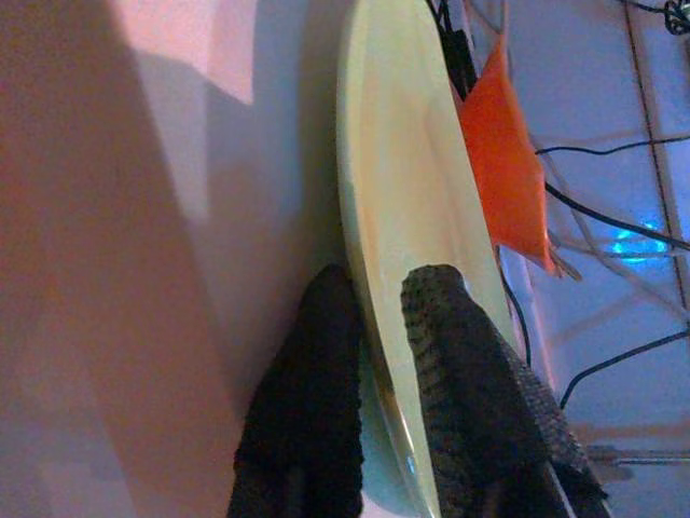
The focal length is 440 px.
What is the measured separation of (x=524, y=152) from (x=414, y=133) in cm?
11.8

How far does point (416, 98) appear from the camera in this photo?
20.7 centimetres

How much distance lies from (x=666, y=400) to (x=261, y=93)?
0.60 metres

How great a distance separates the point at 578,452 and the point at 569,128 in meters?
0.50

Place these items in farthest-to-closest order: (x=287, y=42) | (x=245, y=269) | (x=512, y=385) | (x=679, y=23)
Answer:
(x=679, y=23) → (x=287, y=42) → (x=245, y=269) → (x=512, y=385)

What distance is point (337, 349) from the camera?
72mm

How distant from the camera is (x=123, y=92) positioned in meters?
0.07

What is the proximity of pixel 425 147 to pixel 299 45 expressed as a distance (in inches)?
4.59

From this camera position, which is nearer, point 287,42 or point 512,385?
point 512,385

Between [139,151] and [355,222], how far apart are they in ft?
0.14

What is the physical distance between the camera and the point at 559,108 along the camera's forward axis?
474mm

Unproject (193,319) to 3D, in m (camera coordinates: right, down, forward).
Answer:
(-0.026, 0.010, 0.076)

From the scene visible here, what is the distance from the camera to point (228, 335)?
0.258 ft

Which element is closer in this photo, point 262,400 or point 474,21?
point 262,400

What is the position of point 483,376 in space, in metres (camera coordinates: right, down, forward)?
(0.021, 0.017, 0.065)

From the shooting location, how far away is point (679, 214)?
45.4cm

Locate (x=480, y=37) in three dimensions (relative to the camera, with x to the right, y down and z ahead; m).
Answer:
(0.152, -0.253, 0.485)

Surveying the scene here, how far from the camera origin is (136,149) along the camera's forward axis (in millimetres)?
72

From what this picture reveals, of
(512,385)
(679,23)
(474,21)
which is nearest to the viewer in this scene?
(512,385)

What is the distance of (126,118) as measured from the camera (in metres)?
0.07

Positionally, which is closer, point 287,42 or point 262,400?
point 262,400

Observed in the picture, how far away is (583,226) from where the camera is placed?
19.37 inches
